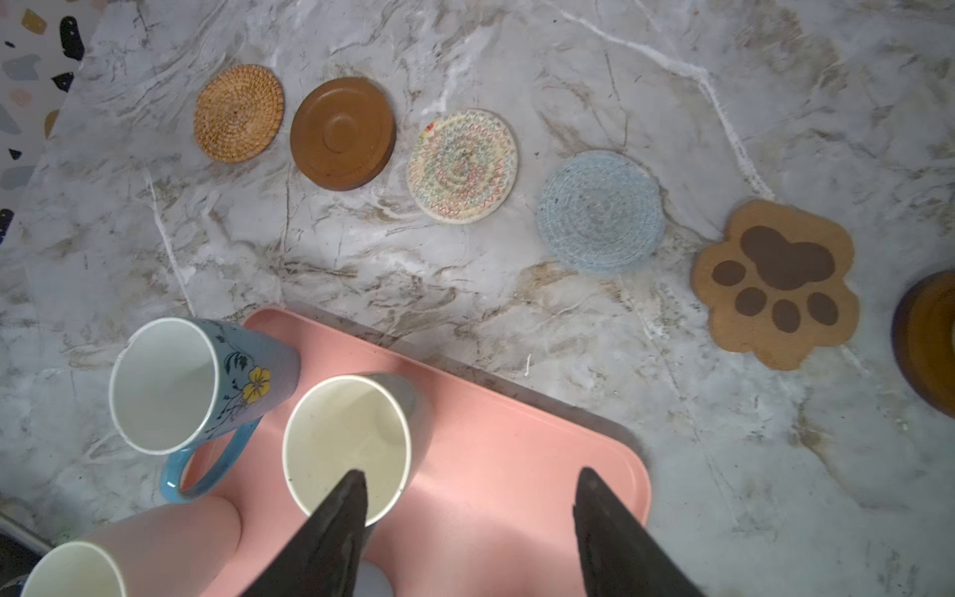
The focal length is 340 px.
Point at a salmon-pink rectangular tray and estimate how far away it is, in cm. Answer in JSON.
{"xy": [475, 533], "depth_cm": 27.7}
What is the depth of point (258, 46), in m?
0.378
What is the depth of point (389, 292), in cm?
31.8
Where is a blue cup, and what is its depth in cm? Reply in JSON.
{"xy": [200, 374], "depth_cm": 27.0}
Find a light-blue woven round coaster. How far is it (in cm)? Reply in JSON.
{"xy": [602, 222], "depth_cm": 29.2}
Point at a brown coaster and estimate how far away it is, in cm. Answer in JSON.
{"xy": [343, 123], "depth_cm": 34.1}
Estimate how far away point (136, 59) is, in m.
0.401
